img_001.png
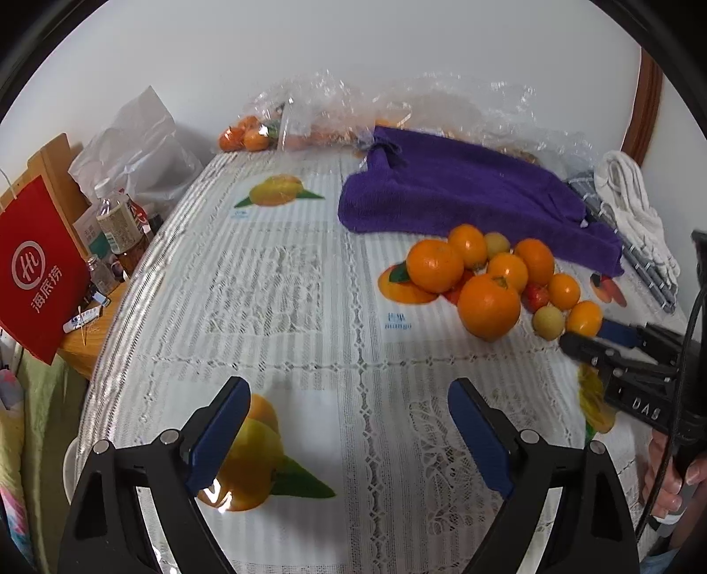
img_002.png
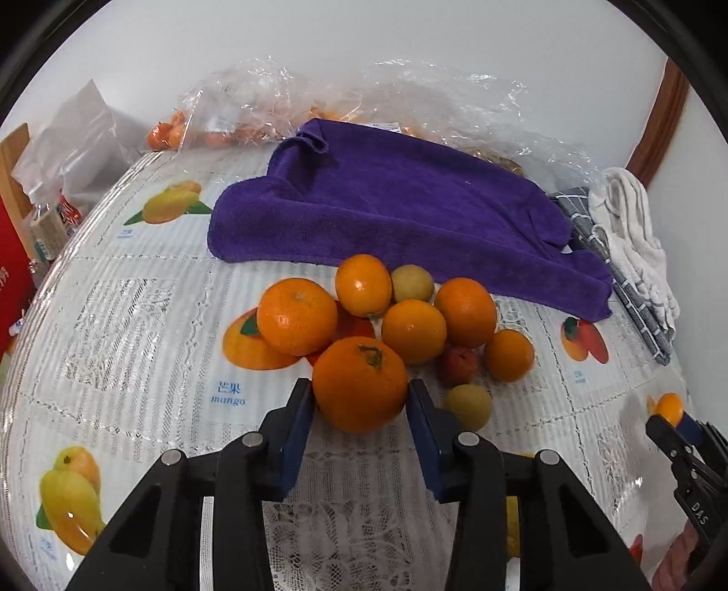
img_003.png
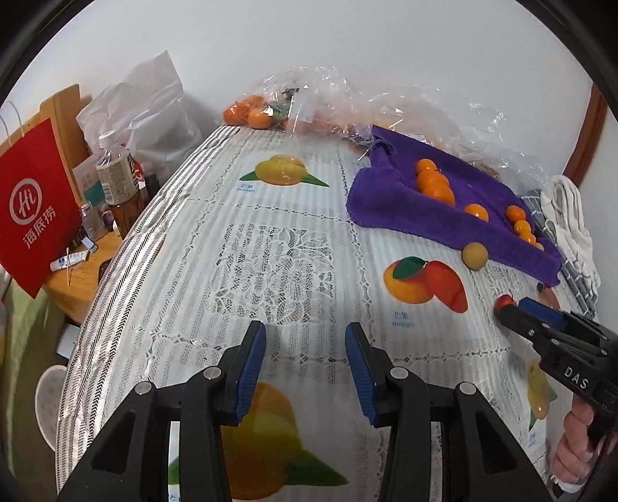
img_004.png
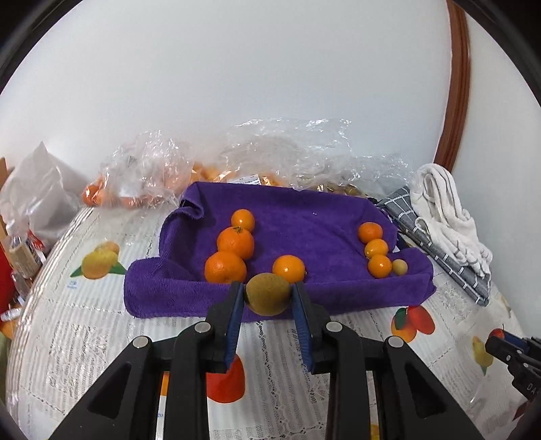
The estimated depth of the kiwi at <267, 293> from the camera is 11.2 cm.
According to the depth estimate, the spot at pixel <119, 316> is 15.2 cm from the camera.
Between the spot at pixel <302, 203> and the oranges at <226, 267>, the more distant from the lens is the spot at pixel <302, 203>.
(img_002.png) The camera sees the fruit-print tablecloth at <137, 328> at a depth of 12.5 cm.
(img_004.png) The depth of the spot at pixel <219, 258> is 18.8 cm.
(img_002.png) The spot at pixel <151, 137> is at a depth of 23.1 cm.
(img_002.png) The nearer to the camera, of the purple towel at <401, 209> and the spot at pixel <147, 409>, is the spot at pixel <147, 409>.
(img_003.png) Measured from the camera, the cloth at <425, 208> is 18.7 cm away.
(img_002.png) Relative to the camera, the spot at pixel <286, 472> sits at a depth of 6.9 cm.
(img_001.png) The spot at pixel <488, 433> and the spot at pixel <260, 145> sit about 40.2 cm from each other.
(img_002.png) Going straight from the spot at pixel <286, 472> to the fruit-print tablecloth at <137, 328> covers 12.7 cm.
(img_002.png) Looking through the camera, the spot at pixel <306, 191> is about 21.4 cm away.
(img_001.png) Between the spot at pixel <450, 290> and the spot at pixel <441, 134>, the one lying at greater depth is the spot at pixel <441, 134>.
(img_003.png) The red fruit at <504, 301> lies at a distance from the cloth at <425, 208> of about 11.3 cm.
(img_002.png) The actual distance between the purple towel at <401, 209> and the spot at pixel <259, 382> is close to 18.3 cm.
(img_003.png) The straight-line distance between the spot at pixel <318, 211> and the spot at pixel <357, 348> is 13.5 cm.
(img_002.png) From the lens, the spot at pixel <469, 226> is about 24.4 cm away.
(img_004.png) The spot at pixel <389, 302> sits 20.8 cm from the camera.
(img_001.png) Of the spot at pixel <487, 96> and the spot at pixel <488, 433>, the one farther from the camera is the spot at pixel <487, 96>.
